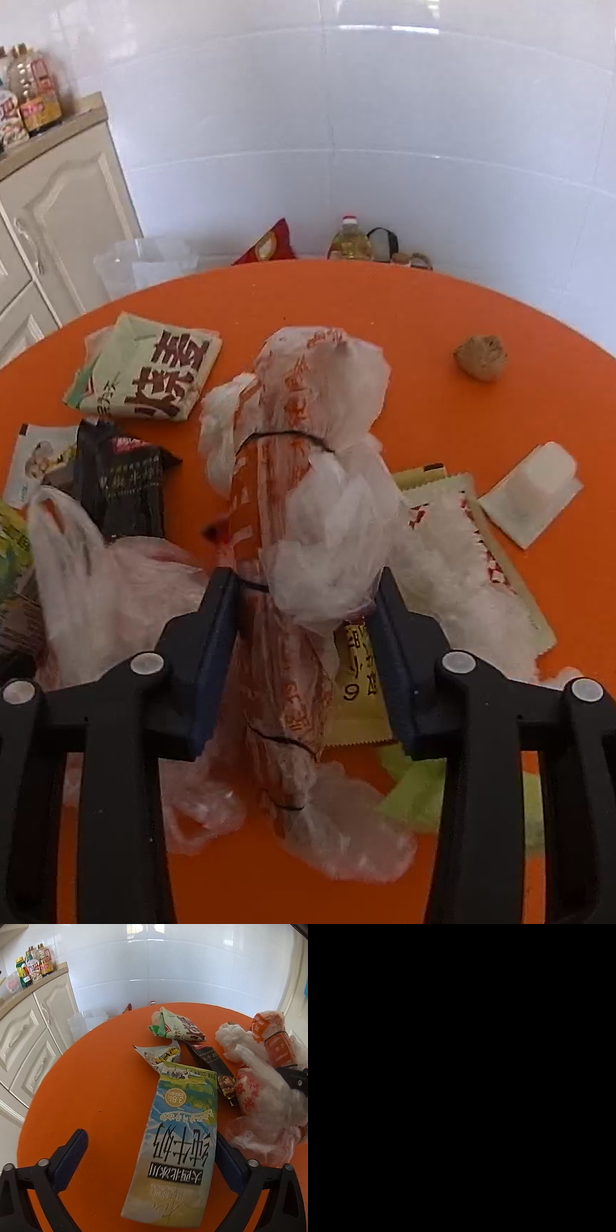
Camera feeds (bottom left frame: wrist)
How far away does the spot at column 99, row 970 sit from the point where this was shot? Approx. 63.8 cm.
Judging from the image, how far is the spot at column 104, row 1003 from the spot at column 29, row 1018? Approx. 47.9 cm.
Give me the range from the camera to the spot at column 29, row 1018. Approx. 47.2 cm.
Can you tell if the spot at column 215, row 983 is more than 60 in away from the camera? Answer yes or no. No.
